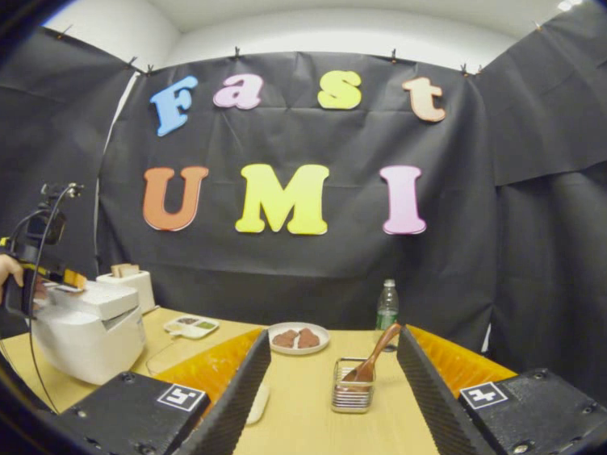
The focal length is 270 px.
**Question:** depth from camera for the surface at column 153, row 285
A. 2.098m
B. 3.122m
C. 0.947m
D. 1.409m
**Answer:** C.

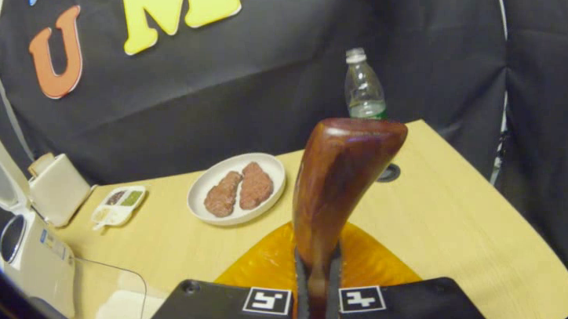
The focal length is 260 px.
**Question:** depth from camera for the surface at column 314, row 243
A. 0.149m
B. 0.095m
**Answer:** B.

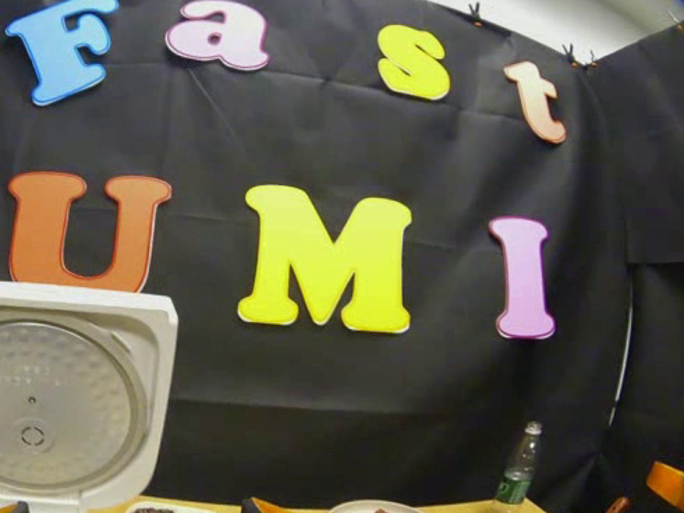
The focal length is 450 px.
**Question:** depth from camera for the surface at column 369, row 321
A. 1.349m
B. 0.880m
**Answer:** B.

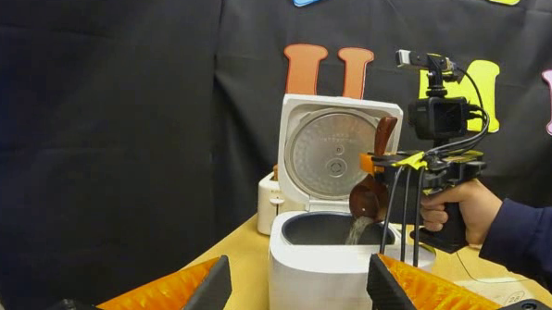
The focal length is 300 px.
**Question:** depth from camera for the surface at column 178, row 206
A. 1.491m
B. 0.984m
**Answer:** B.

